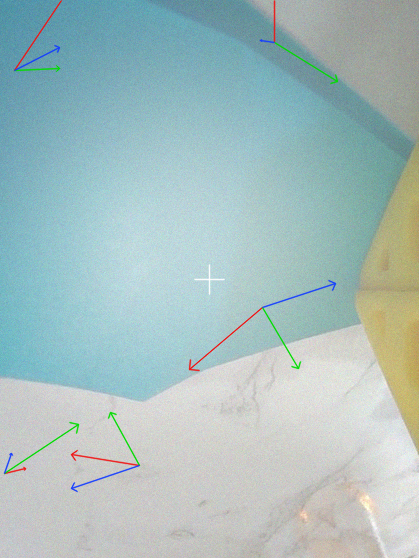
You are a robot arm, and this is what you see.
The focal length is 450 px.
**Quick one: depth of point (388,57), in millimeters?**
70mm or so.

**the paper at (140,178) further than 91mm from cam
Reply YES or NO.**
NO

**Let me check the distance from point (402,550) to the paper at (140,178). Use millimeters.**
Just about 312mm.

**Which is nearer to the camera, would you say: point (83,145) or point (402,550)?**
That's point (83,145).

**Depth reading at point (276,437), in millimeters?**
Maybe 140mm.

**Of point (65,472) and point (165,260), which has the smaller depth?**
It looks like point (165,260) is nearer.

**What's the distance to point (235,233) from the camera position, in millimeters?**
About 80mm from the camera.

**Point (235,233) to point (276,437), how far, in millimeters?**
About 86mm, straight-line.

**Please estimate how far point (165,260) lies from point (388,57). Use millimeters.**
Approximately 49mm.

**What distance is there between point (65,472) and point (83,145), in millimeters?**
They're about 98mm apart.

